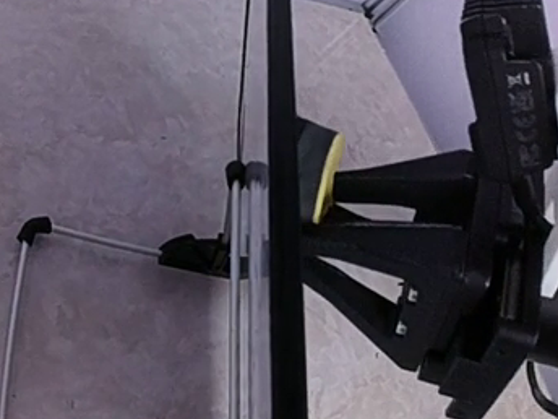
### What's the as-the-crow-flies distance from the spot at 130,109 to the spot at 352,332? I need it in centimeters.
27.1

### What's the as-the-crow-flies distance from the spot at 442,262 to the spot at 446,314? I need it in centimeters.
1.9

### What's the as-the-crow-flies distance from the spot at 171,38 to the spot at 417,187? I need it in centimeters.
38.5

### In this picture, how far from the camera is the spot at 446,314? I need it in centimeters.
18.7

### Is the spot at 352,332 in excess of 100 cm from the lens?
no

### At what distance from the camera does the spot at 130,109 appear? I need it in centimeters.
46.1

